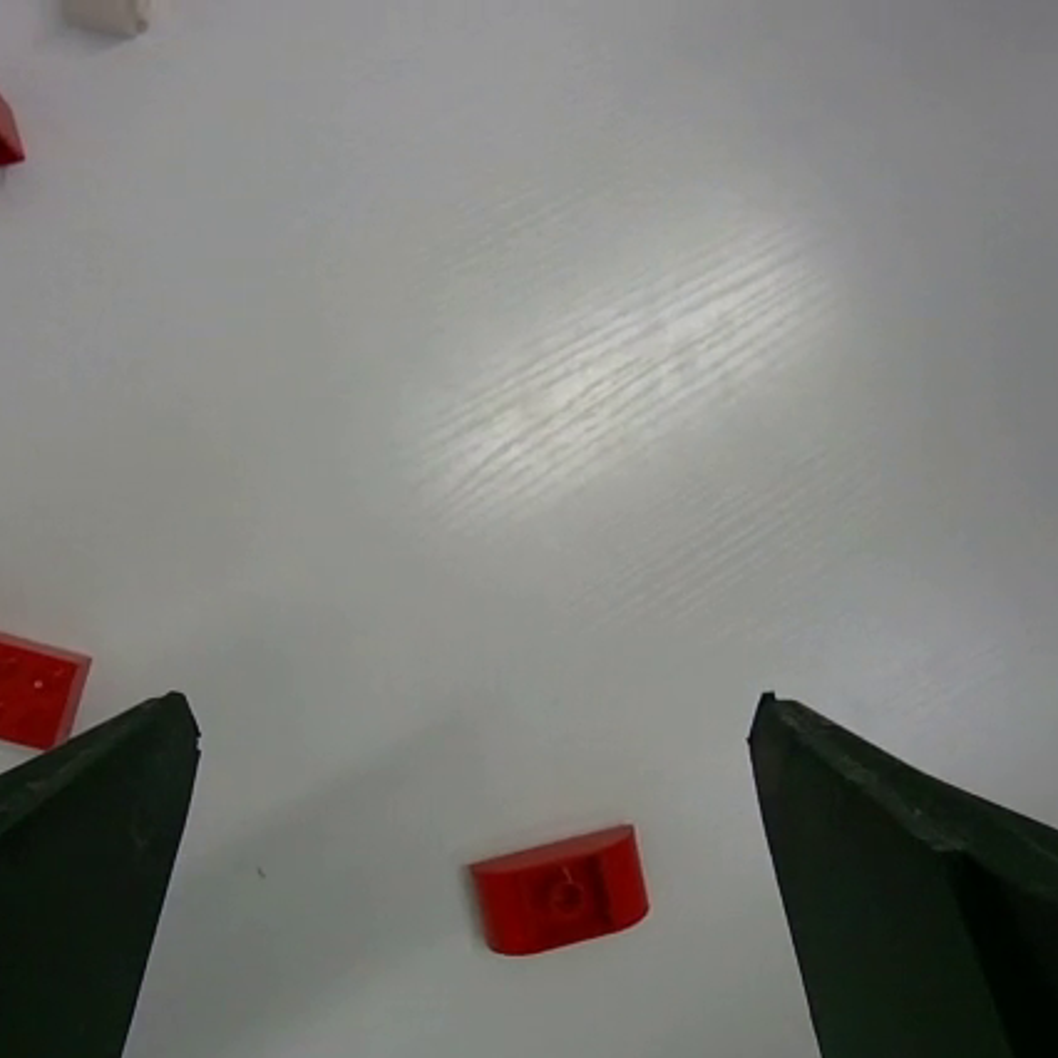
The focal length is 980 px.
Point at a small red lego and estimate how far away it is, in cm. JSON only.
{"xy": [567, 892], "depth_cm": 34.9}
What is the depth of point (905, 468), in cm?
37.7
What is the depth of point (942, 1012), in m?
0.09
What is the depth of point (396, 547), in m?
0.35
